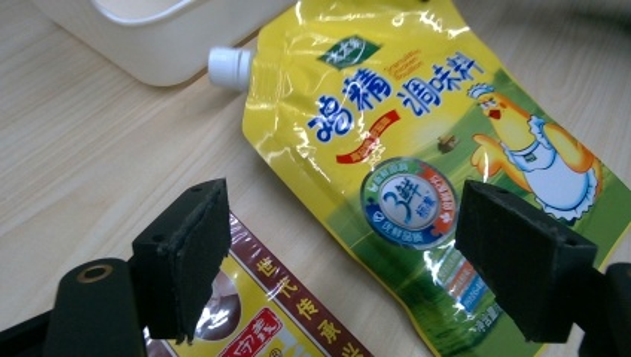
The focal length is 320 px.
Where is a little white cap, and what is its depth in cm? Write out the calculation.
Location: (228, 60)
Edge pixels: (209, 66), (249, 70)
Apparent span = √((249 - 209)² + (70 - 66)²) = 40 px
True span ≈ 2.2 cm
Distance from the camera = focal length × true span / apparent span = 320 × 2.2 / 40 = 17.6 cm
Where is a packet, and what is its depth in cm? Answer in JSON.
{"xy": [265, 319], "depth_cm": 11.7}
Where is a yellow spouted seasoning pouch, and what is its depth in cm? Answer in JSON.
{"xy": [390, 113], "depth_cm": 15.6}
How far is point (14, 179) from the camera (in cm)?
16.3
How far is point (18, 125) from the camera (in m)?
0.178
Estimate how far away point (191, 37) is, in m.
0.174
